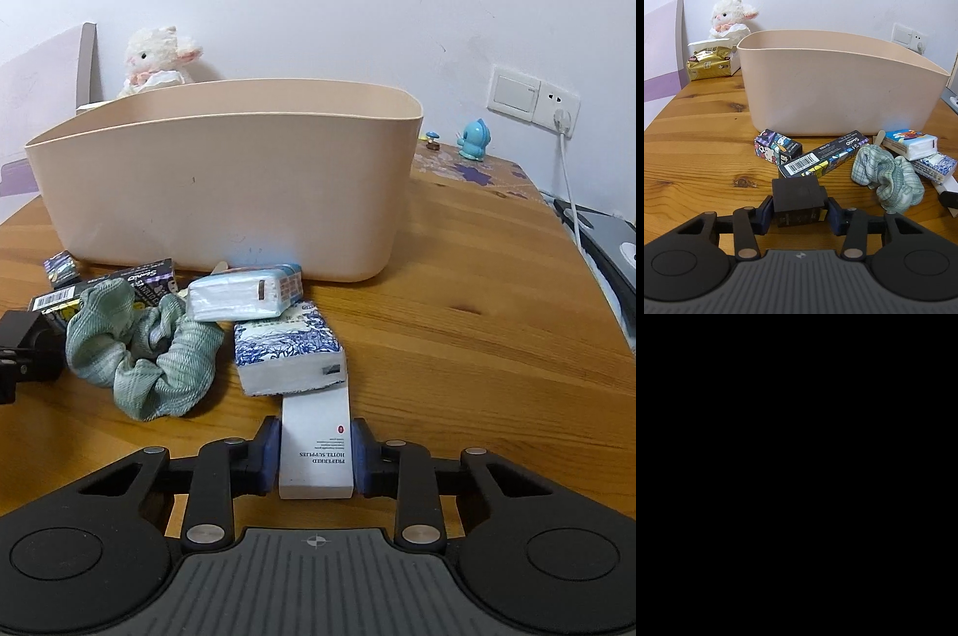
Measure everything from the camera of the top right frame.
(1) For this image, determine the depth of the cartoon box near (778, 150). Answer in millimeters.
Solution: 188mm
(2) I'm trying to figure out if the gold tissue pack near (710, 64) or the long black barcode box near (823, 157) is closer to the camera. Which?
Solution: the long black barcode box
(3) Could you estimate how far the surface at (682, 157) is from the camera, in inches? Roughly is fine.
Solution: 8in
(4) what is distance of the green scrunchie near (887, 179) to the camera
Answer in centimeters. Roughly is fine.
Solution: 14cm
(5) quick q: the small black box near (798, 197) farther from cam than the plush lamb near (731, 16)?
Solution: no
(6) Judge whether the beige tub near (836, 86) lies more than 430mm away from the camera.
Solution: no
